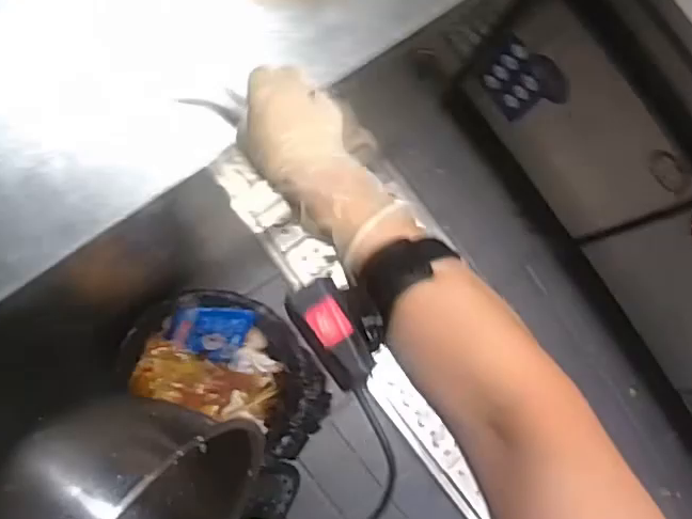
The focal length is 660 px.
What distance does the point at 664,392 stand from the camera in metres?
1.300

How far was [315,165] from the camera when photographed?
1.435ft

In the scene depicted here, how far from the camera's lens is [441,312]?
36.0 centimetres

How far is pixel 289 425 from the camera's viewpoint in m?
1.018

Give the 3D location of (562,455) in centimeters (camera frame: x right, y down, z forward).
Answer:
(10.6, 9.9, 30.2)

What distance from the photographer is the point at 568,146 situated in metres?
1.130

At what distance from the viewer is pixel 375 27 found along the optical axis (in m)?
0.591

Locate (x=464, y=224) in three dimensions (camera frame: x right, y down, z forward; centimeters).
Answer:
(24.9, -6.9, 137.1)

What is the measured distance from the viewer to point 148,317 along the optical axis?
1.041m

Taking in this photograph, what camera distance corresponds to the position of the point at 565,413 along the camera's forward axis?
0.316m

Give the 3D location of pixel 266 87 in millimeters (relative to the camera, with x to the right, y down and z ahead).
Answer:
(-60, -129, 482)

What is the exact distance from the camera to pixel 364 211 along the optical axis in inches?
16.32
